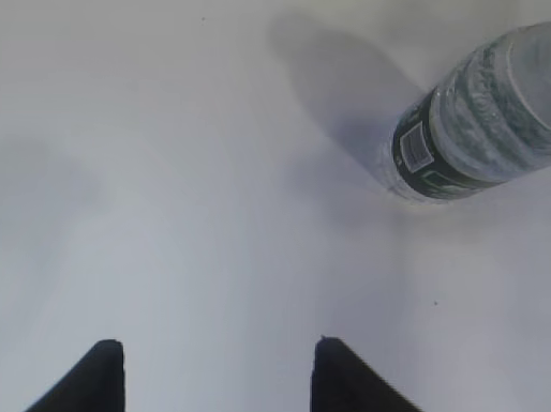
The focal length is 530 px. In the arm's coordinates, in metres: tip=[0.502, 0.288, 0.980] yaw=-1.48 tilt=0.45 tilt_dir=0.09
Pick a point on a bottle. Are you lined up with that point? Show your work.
Bottle: pixel (478, 134)
Where the gripper would land: (214, 320)
Error right in the image ≈ 0.110 m
Error up in the image ≈ 0.086 m
Image right, in the arm's axes = (cos(yaw), sin(yaw)) = (cos(-1.48), sin(-1.48)) = (0.091, -0.996)
Image up, in the arm's axes = (-sin(yaw), cos(yaw)) = (0.996, 0.091)
Move = error right * image right + error up * image up = 0.110 * (0.091, -0.996) + 0.086 * (0.996, 0.091) = (0.096, -0.102) m
Target = tip + move = (0.502, 0.288) + (0.096, -0.102) = (0.598, 0.186) m
Length of the move = sqrt(0.096^2 + (-0.102)^2) = 0.140 m
Lined up (within 0.02 m)? 0.140 >= 0.02, so no
